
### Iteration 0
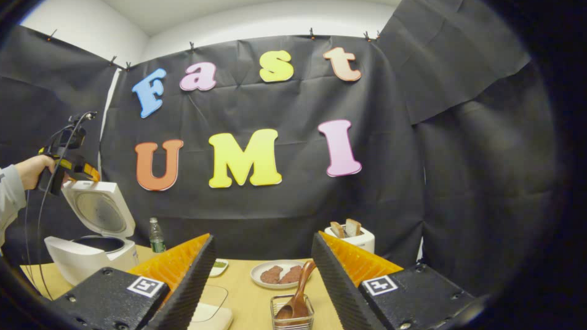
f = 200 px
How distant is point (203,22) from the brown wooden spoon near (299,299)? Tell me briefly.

Looks like 2.469 m.

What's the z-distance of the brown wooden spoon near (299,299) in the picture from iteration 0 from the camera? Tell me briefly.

0.313 m.


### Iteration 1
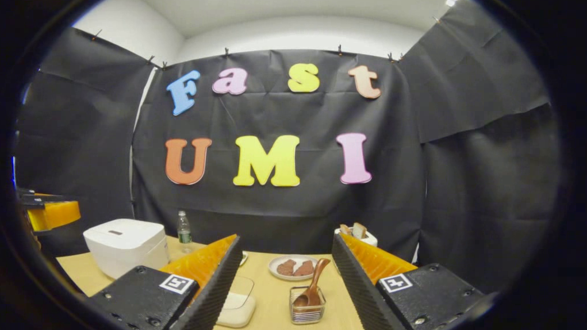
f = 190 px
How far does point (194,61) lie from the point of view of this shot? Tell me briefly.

I'd estimate 1.070 m.

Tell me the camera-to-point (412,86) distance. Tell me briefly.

Approximately 0.965 m.

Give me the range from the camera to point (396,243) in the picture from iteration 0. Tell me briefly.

It's roughly 0.864 m from the lens.

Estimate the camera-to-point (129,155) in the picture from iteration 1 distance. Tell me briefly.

Estimated at 0.794 m.

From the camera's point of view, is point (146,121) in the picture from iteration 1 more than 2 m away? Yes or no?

no

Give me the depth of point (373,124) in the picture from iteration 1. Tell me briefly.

Approximately 0.987 m.

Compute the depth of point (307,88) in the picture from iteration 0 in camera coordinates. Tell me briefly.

Roughly 1.028 m.

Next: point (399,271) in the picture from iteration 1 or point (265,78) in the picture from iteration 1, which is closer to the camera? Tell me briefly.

Point (399,271) in the picture from iteration 1 is nearer the lens.

